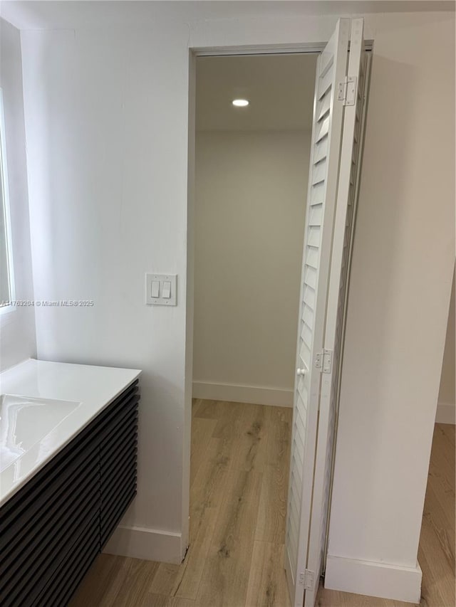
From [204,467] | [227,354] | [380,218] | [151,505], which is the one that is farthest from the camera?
[227,354]

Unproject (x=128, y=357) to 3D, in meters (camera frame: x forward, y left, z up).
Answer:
(1.75, 0.43, -0.23)

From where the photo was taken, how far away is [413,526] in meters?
1.67

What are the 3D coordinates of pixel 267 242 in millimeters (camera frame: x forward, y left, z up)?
(3244, -314, 486)

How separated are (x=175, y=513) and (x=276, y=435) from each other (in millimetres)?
1299

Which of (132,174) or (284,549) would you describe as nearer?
(132,174)

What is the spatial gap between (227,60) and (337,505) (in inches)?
78.3

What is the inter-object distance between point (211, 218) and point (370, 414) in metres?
2.14

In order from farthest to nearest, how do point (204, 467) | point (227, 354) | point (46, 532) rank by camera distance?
point (227, 354) > point (204, 467) > point (46, 532)

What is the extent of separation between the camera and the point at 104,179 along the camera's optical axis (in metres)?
1.63

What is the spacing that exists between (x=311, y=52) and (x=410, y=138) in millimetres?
474

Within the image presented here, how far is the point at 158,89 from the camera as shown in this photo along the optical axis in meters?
1.54

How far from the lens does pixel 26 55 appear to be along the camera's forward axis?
160 centimetres

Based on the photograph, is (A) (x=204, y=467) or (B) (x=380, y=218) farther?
(A) (x=204, y=467)

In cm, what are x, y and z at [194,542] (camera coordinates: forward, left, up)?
(199, 16, -117)

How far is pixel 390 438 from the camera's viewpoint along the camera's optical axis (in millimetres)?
1617

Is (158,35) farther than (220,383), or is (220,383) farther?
(220,383)

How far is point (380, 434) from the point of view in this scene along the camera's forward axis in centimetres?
162

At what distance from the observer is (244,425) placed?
3.13m

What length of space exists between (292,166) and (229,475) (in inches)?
88.4

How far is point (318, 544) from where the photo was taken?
151 centimetres

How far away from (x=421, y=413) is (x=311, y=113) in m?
1.98

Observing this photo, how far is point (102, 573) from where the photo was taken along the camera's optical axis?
1.80 m
